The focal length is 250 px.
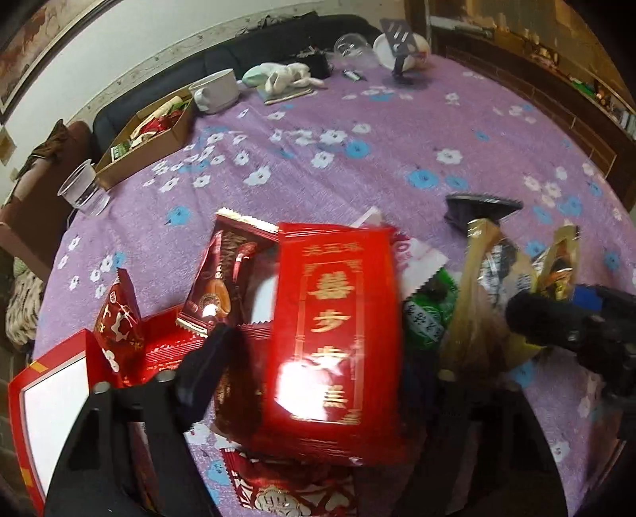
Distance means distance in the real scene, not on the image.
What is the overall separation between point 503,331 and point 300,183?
17.6 cm

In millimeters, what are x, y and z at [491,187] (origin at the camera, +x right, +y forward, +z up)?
(165, 164, 65)

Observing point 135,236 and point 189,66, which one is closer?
point 135,236

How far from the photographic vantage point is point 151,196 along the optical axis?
24.2cm

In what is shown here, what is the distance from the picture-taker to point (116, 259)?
0.199m

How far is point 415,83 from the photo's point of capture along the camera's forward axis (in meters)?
0.304

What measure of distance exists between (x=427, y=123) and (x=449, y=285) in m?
0.222

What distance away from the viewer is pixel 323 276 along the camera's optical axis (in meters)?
0.105

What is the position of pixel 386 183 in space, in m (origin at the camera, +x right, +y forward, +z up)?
(0.065, 0.182, 0.062)

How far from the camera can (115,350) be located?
10.8cm

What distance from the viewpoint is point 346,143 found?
22.0 centimetres

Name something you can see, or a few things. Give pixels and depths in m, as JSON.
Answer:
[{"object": "white bowl", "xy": [217, 92], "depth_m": 0.318}, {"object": "purple flowered tablecloth", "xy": [358, 151], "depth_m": 0.211}, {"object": "green packet", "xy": [429, 314], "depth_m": 0.098}, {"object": "brown packet", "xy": [223, 278], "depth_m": 0.127}, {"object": "small red triangular packet", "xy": [117, 318], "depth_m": 0.110}, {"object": "long red snack packet", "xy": [338, 330], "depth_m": 0.092}]

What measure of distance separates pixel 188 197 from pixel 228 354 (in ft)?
0.611

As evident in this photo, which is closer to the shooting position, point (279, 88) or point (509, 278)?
point (509, 278)

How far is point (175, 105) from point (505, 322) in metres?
0.555

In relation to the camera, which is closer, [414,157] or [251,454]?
[251,454]

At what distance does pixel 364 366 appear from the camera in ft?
0.273

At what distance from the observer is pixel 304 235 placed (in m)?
0.121
